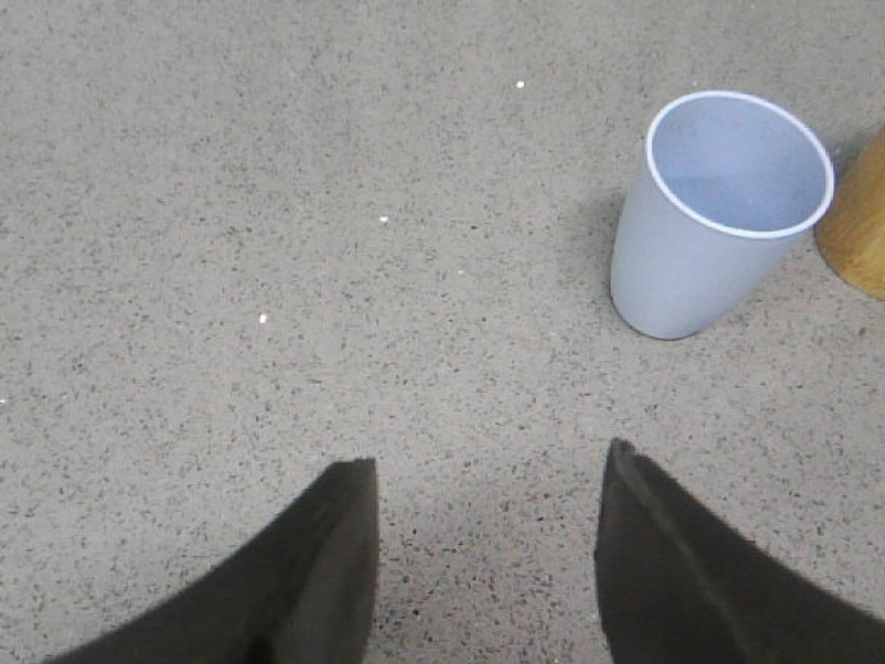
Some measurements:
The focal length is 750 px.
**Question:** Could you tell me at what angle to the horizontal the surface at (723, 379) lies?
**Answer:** 0°

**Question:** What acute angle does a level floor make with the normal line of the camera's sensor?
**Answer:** 60°

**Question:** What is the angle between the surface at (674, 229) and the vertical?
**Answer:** 4°

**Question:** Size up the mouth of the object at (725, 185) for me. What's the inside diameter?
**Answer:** 74 mm

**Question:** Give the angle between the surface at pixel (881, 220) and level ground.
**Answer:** 89°

